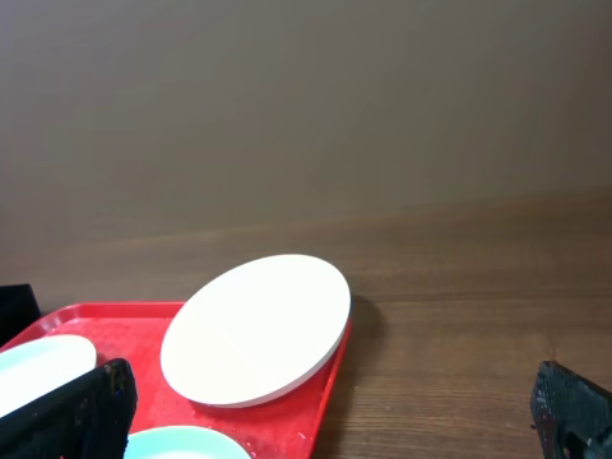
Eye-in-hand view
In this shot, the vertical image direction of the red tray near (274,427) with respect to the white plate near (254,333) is down.
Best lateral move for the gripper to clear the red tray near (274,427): right.
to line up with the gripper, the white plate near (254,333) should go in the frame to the right.
